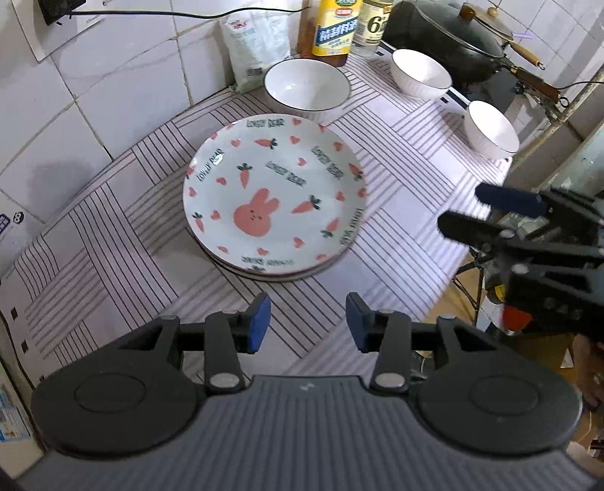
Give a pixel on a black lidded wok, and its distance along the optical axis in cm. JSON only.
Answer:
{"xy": [453, 42], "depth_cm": 43.2}

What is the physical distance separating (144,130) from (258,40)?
210 mm

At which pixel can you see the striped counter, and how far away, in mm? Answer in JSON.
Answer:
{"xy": [408, 212], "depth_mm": 362}

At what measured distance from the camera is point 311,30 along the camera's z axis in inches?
15.12

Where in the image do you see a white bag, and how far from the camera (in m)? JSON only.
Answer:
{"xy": [257, 42], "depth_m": 0.321}

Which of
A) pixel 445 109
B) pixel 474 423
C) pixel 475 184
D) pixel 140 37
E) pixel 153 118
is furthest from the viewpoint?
pixel 445 109

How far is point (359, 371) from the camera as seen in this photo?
0.284 metres

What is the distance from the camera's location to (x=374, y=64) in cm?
47.7

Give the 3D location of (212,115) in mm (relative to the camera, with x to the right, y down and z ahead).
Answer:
(-141, -188, 380)

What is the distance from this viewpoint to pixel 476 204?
385 millimetres

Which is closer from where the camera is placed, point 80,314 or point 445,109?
point 80,314

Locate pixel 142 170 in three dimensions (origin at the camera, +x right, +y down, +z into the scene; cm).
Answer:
(-22.6, -9.6, 33.6)

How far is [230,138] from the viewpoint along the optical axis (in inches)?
12.74

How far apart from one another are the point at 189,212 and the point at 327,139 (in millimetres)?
185

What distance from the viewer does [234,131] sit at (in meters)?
0.324

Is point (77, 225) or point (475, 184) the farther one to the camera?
point (475, 184)

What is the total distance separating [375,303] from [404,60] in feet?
1.446

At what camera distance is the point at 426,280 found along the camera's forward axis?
0.330 meters

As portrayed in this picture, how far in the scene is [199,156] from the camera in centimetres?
30.1

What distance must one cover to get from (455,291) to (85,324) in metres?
1.189
